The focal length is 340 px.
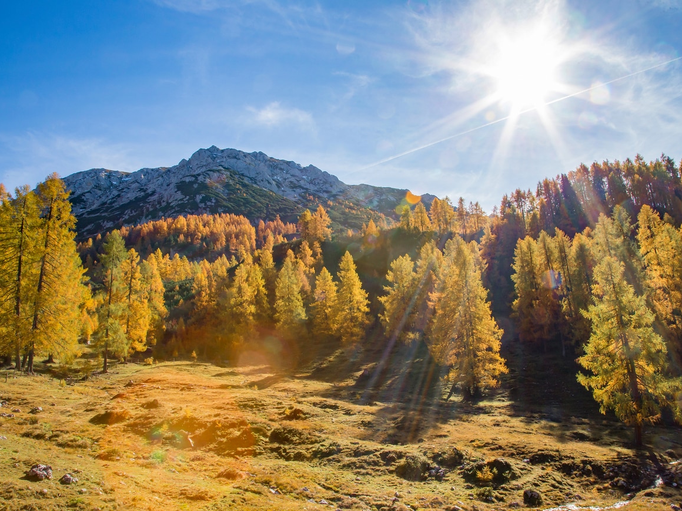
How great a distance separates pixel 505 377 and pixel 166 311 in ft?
203

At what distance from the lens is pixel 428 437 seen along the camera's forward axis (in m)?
21.1

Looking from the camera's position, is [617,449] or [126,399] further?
[126,399]

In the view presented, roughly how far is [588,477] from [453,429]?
8614 millimetres

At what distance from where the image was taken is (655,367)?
20.7m

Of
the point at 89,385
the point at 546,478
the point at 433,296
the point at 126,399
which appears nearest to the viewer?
the point at 546,478

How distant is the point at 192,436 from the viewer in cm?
1900

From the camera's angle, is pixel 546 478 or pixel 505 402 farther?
pixel 505 402

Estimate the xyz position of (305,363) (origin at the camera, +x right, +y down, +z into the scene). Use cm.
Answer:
(-540, 1669, 5175)

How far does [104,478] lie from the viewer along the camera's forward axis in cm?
1039

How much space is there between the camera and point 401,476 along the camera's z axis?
15.7 metres

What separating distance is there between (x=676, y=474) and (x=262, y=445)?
20.7 metres

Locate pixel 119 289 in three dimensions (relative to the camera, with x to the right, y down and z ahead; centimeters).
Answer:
(-2497, 386, 3835)

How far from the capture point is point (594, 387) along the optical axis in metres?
22.8

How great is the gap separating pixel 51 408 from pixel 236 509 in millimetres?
15474

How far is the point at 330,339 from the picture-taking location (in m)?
64.5

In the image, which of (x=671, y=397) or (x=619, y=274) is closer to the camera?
(x=619, y=274)

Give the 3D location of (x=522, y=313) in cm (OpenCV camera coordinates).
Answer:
(2839, 920, 5228)

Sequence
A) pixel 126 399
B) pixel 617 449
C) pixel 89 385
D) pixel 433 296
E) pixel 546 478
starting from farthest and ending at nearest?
1. pixel 433 296
2. pixel 89 385
3. pixel 126 399
4. pixel 617 449
5. pixel 546 478

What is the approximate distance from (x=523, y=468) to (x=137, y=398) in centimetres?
2544

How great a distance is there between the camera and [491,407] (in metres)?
30.0

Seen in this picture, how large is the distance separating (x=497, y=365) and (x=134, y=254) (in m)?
45.2

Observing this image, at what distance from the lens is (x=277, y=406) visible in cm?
2614
